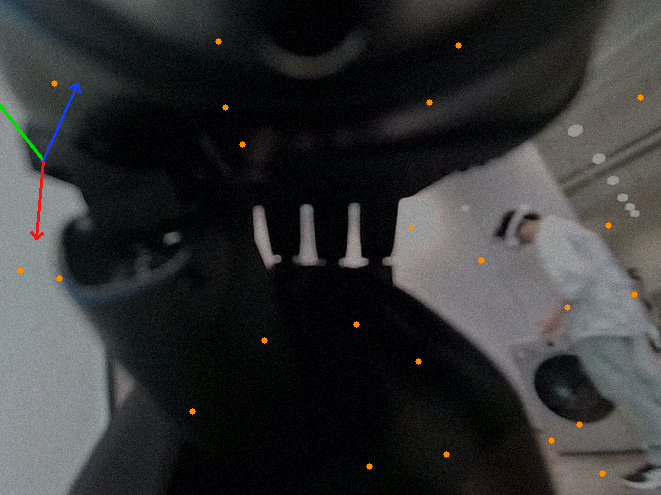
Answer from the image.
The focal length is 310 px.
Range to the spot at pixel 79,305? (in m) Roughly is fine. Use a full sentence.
Relative to the camera, the spot at pixel 79,305 sits at a depth of 0.05 metres.
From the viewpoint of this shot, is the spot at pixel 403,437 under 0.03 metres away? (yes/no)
no
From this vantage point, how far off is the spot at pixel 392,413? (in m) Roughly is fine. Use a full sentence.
The spot at pixel 392,413 is at a depth of 0.07 metres.
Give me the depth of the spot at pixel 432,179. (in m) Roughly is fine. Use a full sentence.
In camera coordinates, the spot at pixel 432,179 has a depth of 0.06 metres.
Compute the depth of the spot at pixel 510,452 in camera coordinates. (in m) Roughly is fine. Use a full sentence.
The z-distance from the camera to the spot at pixel 510,452 is 0.07 metres.
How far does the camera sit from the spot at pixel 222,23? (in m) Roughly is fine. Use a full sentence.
The camera sees the spot at pixel 222,23 at a depth of 0.04 metres.
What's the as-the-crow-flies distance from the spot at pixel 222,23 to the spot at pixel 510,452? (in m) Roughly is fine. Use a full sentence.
The Euclidean distance from the spot at pixel 222,23 to the spot at pixel 510,452 measures 0.09 metres.
